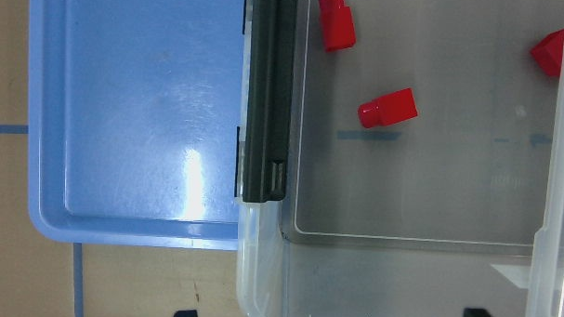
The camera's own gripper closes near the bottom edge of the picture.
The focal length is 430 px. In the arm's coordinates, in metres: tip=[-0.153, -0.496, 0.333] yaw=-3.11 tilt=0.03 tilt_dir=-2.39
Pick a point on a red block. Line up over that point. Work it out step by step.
Red block: at (393, 108)
Spot straight below the gripper: (305, 183)
Error right in the picture ≈ 0.092 m
Error up in the picture ≈ 0.084 m
Picture right, in the arm's axes = (cos(yaw), sin(yaw)) = (cos(-3.11), sin(-3.11)) = (-1.000, -0.032)
Picture up, in the arm's axes = (-sin(yaw), cos(yaw)) = (0.032, -1.000)
Move = error right × picture right + error up × picture up = 0.092 × (-1.000, -0.032) + 0.084 × (0.032, -1.000) = (-0.089, -0.087) m
New position = tip + move = (-0.153, -0.496) + (-0.089, -0.087) = (-0.242, -0.583) m
Distance to move = √((-0.089)² + (-0.087)²) = 0.124 m
Lined up already (within 0.02 m)? 0.124 ≥ 0.02, so no
